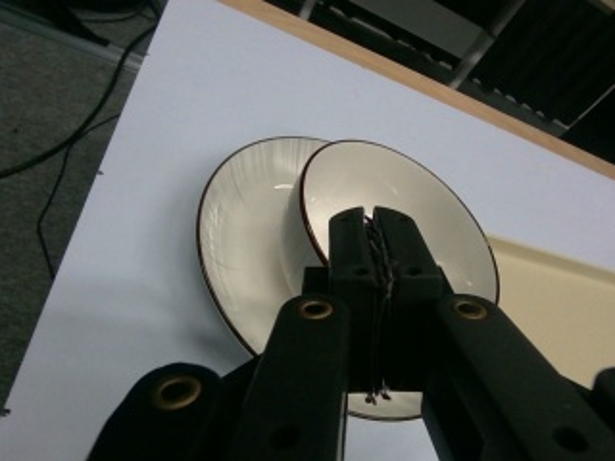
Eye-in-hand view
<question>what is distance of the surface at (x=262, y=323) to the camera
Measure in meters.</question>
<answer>0.203</answer>
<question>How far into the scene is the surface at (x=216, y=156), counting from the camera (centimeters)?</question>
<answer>26.8</answer>
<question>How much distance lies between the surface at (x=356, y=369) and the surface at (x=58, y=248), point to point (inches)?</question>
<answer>34.4</answer>
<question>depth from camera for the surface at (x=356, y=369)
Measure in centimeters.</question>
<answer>8.3</answer>
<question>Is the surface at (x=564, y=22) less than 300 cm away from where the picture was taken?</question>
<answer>yes</answer>
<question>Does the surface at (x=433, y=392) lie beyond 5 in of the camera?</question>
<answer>no</answer>
